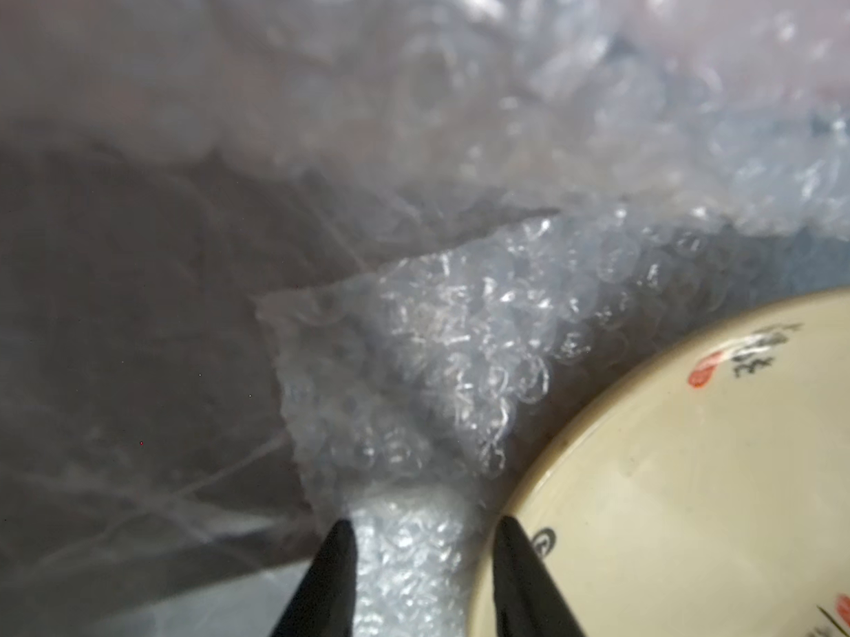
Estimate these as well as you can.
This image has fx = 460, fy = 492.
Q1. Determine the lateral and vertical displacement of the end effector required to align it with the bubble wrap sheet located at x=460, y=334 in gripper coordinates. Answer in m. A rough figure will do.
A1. right 0.01, up 0.04

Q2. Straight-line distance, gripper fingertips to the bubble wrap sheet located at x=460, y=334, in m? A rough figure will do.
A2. 0.04

